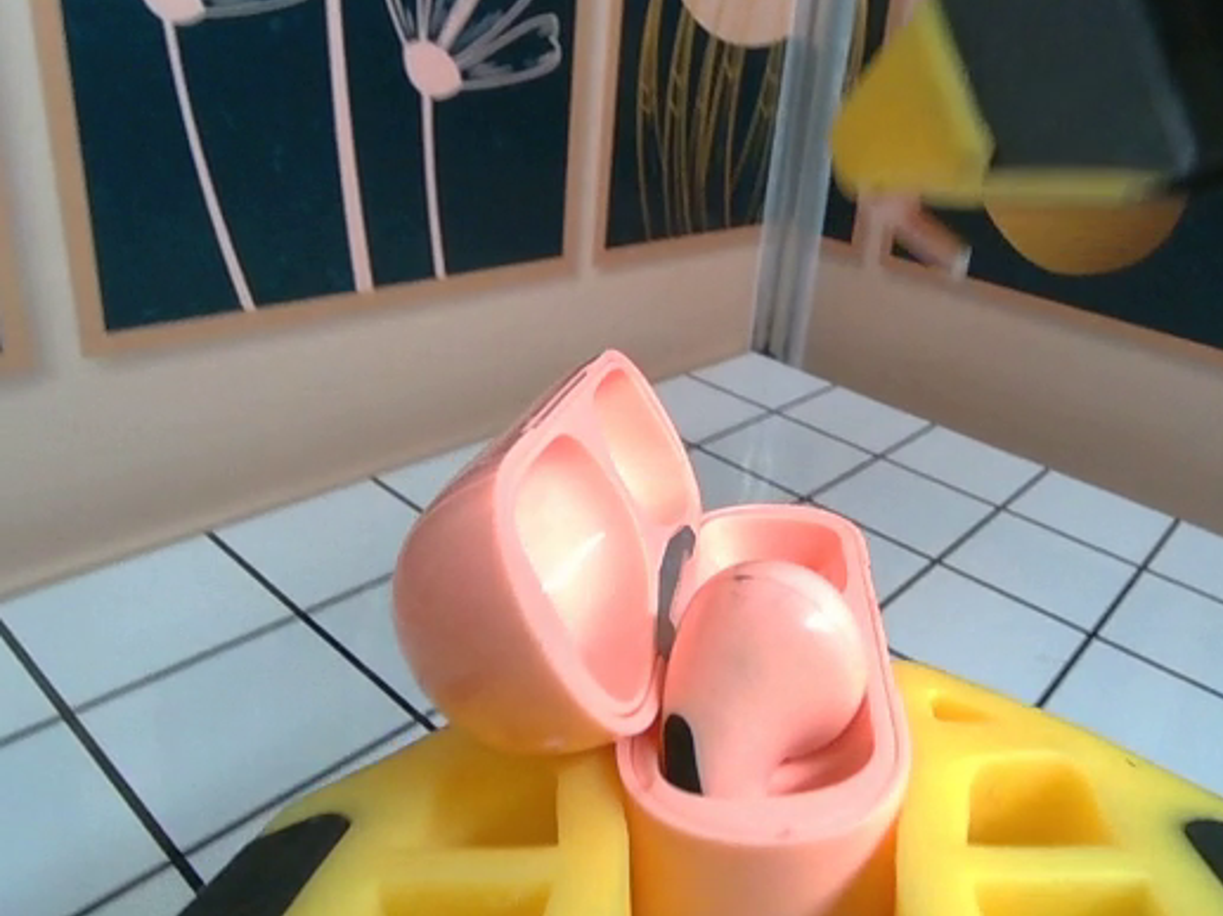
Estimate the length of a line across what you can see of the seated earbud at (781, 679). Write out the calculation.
True span ≈ 1.5 cm
Edge pixels: (665, 679), (866, 679)
Span in the image = 866 - 665 = 201 px
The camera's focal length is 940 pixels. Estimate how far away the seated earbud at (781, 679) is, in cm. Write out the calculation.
Distance from the camera = focal length · true span / span in the image = 940 · 1.5 / 201 = 7.0 cm
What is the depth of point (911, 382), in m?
0.88
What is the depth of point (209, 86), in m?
0.48
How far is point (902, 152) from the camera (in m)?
0.18
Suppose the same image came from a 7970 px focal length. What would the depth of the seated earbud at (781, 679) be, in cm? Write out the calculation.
Distance from the camera = focal length · true span / span in the image = 7970 · 1.5 / 201 = 59.5 cm
